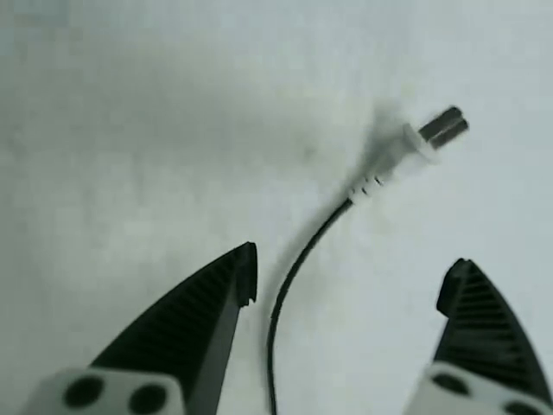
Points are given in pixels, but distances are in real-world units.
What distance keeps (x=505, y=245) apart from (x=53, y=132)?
0.208m

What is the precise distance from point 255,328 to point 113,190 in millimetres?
93

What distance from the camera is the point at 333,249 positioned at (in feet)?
0.599

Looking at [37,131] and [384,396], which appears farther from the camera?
[384,396]

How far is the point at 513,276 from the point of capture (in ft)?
0.623

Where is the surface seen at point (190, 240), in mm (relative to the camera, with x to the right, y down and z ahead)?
(-43, 15, 179)

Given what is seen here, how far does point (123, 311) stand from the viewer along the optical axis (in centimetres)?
18.8

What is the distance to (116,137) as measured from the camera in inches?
6.50

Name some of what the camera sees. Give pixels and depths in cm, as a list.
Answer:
- loose white two-prong plug [422,143]: 15.9 cm

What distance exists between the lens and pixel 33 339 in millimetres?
189

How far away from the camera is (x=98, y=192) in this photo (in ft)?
0.562

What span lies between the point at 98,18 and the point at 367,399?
0.714ft

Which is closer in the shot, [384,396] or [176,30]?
[176,30]

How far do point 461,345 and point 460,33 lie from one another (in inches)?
5.06

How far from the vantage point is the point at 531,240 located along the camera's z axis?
18.5cm

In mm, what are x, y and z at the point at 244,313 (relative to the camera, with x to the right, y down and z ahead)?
(-19, 52, 190)

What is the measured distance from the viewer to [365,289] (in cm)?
18.9
